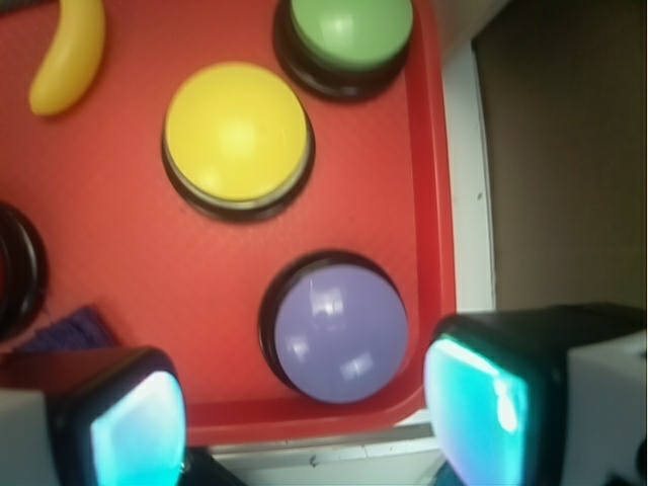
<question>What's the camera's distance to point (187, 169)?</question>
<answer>6.3 inches</answer>
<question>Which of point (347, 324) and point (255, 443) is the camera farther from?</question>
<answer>Point (255, 443)</answer>
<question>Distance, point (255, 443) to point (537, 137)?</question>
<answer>9.8 inches</answer>
